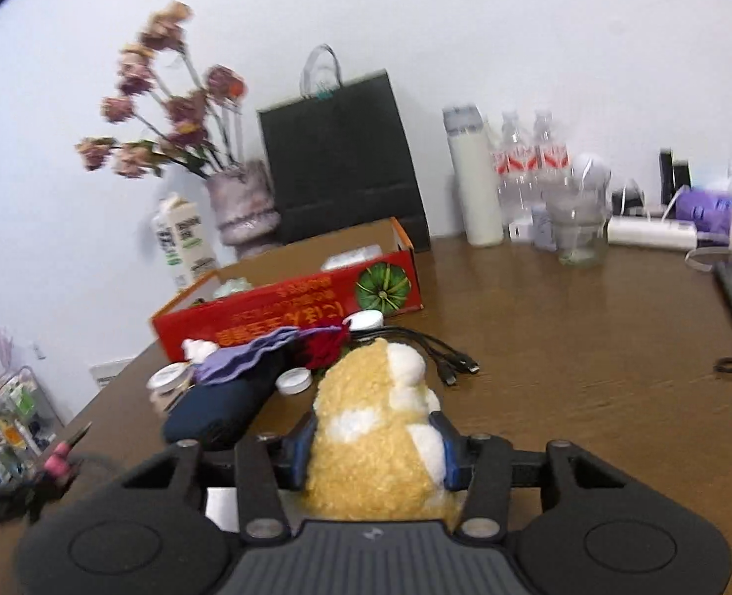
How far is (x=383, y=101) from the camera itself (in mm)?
543

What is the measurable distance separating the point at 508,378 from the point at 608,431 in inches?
3.48

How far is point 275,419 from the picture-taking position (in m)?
0.27

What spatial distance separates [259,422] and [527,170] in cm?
60.6

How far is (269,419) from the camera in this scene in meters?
0.27

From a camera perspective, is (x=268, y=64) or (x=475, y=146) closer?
(x=475, y=146)

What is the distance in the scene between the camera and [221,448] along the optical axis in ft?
0.77

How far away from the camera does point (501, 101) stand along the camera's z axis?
607mm

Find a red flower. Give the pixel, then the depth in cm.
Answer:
(326, 348), 31.6 cm

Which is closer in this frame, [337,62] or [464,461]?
[464,461]

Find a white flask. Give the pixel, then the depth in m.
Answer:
[474, 174], 0.539 m

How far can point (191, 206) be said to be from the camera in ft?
2.01

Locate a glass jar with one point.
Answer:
(577,229)

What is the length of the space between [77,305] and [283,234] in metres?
0.89

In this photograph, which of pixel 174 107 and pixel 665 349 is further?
pixel 174 107

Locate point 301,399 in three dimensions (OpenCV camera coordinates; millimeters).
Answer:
(-53, 82, 290)

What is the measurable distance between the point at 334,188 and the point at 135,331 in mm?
783

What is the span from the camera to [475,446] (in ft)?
0.31

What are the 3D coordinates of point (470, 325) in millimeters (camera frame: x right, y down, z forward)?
(99, 26, 340)

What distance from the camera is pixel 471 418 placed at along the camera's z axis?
22.1 centimetres
